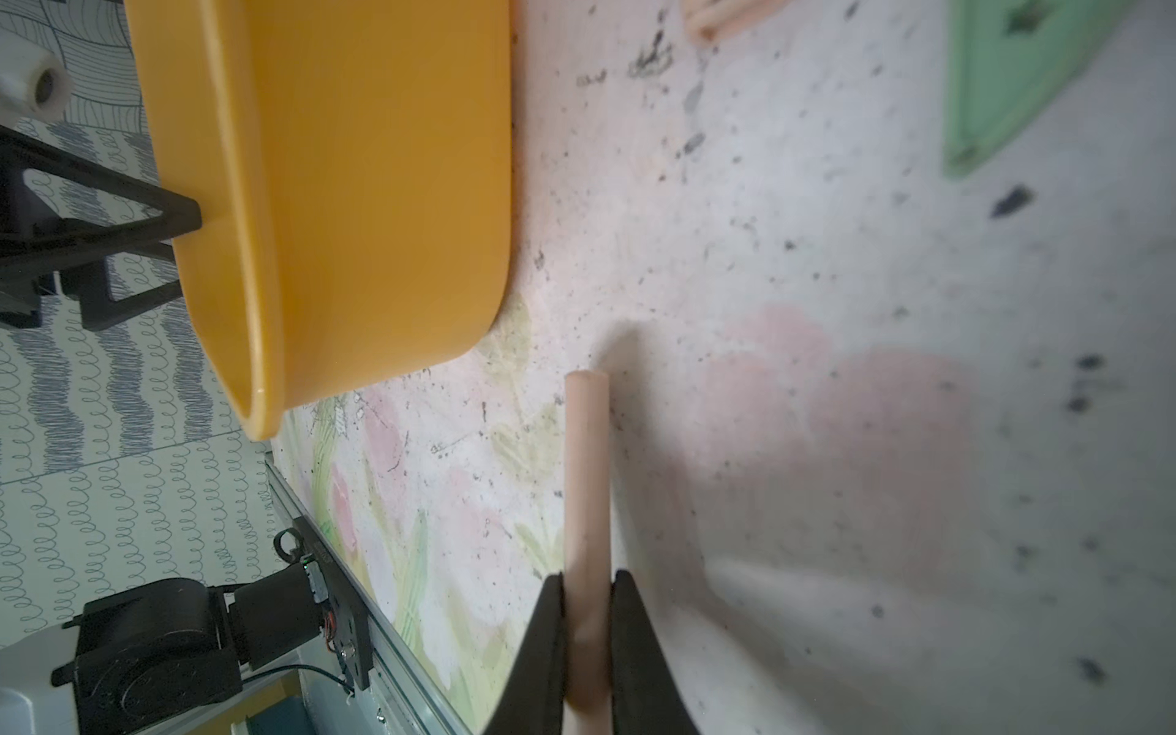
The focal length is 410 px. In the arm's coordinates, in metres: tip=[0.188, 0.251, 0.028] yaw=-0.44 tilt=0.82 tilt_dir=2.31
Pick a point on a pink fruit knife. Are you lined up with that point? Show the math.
Pink fruit knife: pixel (586, 457)
Where the gripper would land if lowered vertically: (635, 559)
Gap right in the image ≈ 0.001 m
Gap up in the image ≈ 0.033 m
Image right, in the arm's axes = (cos(yaw), sin(yaw)) = (cos(-0.44), sin(-0.44)) = (0.905, -0.426)
Image up, in the arm's axes = (-sin(yaw), cos(yaw)) = (0.426, 0.905)
Move = gap right × image right + gap up × image up = 0.001 × (0.905, -0.426) + 0.033 × (0.426, 0.905) = (0.015, 0.029) m
New position = tip + move = (0.188, 0.251) + (0.015, 0.029) = (0.203, 0.280) m
Distance to move = √(0.015² + 0.029²) = 0.033 m
Lined up (within 0.02 m)? 0.033 ≥ 0.02, so no
